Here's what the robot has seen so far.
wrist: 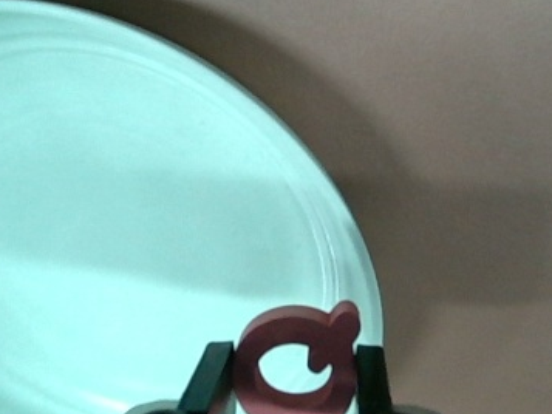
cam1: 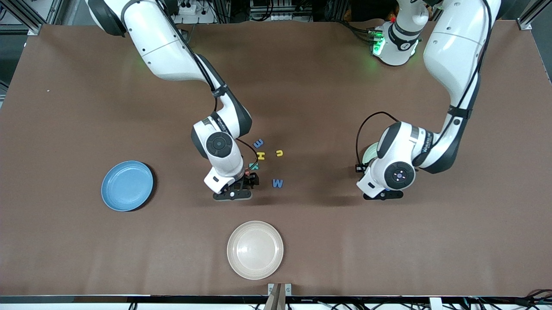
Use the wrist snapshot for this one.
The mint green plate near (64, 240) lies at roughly 0.224 metres from the camera.
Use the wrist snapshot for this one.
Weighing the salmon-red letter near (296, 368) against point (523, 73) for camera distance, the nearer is point (523, 73).
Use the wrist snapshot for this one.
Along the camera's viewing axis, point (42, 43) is 0.177 metres out.
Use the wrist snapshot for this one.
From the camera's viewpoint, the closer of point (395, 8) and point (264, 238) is point (395, 8).
